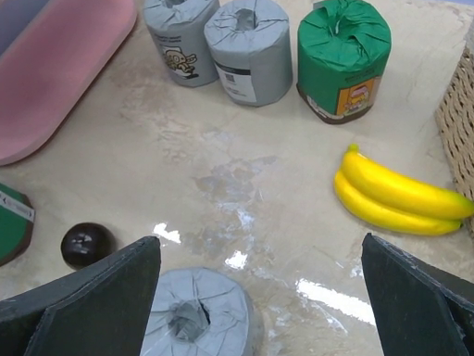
How far is the grey cylindrical roll at (248, 36) laterally from where the fingertips are?
Maybe 1.7 centimeters to the left.
How far from the camera would you say the grey cylindrical roll at (248, 36) is?
Looks like 45.2 centimeters.
